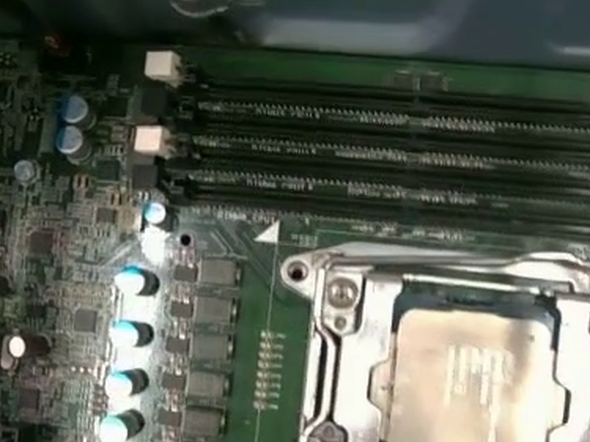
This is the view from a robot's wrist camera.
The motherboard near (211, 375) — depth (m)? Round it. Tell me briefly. The z-distance from the camera to the motherboard near (211, 375) is 0.16 m.
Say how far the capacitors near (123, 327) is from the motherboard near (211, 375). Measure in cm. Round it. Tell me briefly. The Euclidean distance from the capacitors near (123, 327) to the motherboard near (211, 375) measures 3 cm.
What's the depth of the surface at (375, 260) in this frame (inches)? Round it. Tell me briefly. From the viewpoint of this photo, the surface at (375, 260) is 7 in away.
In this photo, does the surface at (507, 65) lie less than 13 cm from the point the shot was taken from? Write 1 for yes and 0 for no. 0
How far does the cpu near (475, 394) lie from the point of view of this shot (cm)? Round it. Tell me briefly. From the lens, the cpu near (475, 394) is about 16 cm away.
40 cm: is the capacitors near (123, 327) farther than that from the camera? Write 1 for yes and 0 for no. 0
